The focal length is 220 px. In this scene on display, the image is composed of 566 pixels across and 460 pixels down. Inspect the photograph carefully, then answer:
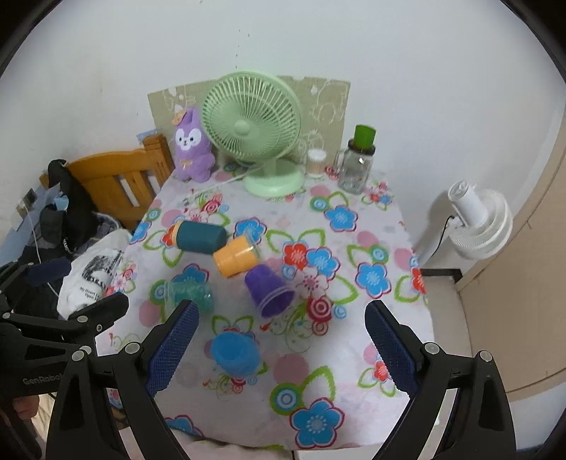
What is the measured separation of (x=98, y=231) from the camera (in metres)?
0.79

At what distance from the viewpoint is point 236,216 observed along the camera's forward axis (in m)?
0.53

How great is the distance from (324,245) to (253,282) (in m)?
0.19

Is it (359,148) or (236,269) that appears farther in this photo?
(359,148)

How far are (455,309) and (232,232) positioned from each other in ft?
4.74

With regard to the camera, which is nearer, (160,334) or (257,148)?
(160,334)

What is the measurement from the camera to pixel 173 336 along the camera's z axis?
0.271ft

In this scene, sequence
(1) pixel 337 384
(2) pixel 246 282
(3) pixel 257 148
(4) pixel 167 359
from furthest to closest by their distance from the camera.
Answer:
(3) pixel 257 148, (2) pixel 246 282, (1) pixel 337 384, (4) pixel 167 359

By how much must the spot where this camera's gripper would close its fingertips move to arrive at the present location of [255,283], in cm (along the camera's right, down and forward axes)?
(-4.3, 3.2, 22.3)

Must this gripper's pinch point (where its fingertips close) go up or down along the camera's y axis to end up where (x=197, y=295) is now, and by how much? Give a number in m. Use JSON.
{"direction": "down", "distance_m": 0.053}

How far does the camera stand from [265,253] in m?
0.46

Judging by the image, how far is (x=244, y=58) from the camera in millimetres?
416

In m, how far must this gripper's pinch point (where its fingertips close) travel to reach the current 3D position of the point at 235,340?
0.18

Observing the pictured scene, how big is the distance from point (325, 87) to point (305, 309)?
55.2 cm

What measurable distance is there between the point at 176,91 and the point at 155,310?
597 mm

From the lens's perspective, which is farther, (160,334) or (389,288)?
(389,288)

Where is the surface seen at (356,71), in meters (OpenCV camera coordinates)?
(0.199, -0.453, 0.423)

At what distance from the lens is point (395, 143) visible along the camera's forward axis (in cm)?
57.6

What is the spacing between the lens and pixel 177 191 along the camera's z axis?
597 millimetres

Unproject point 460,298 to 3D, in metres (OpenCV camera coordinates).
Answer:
(1.224, 0.388, 1.081)

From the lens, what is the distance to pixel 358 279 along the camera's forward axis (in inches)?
16.38

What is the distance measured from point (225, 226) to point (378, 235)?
367 millimetres

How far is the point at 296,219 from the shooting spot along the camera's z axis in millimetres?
518

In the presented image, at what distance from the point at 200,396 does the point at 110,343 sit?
0.23 meters

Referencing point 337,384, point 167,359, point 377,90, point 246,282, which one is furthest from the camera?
point 377,90

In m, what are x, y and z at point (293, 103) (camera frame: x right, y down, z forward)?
(0.023, -0.255, 0.342)

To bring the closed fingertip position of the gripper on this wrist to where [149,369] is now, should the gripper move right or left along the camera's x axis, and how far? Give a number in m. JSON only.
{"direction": "left", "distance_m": 0.051}
